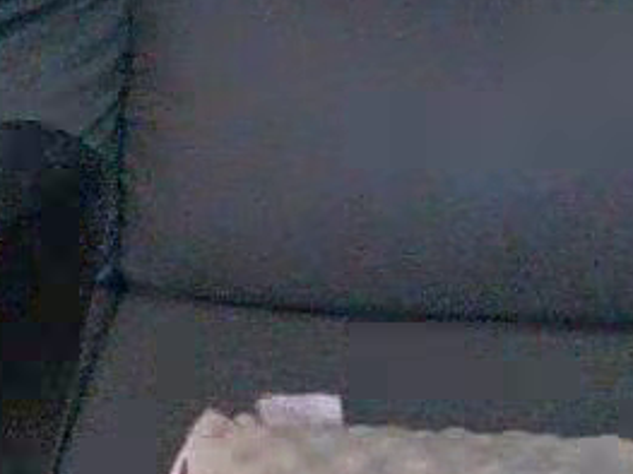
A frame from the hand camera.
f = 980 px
Now find how far the spot at (x=138, y=90) is from the spot at (x=441, y=222). [cm] Round it.
Answer:
It's about 21cm.
Estimate the distance between the camera and the spot at (x=22, y=263). [cm] Round it.
Answer:
Maybe 8cm.
What's the depth to the spot at (x=441, y=222)? [cm] Round it.
Answer:
Roughly 60cm.
what's the real distance the spot at (x=188, y=232) to the spot at (x=275, y=388)
[cm] Round it.
Answer:
12cm or so.
Distance between the spot at (x=22, y=263) and the spot at (x=480, y=282) please
[cm] Round it.
Answer:
They're about 54cm apart.
